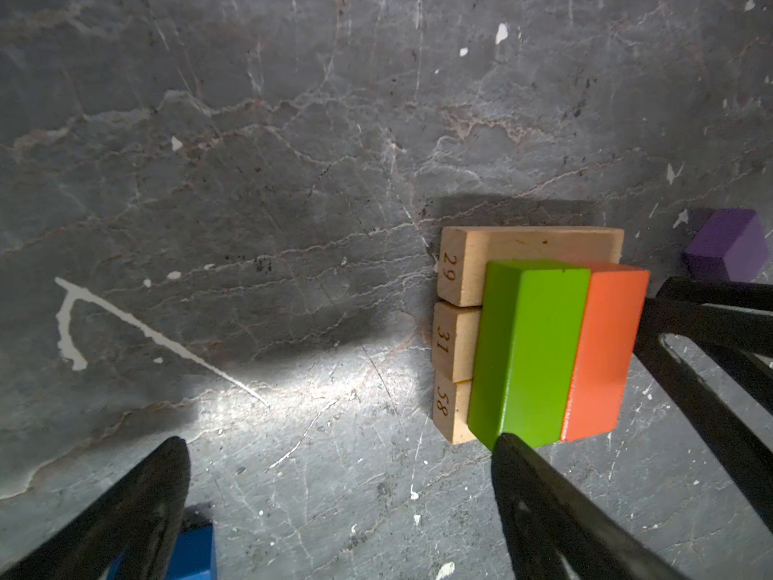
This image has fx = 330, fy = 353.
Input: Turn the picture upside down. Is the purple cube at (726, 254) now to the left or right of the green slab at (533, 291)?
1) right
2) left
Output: 2
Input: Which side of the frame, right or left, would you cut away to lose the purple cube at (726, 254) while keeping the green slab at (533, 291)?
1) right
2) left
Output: 1
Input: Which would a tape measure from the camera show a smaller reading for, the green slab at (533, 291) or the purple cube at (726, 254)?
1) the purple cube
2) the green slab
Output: 2
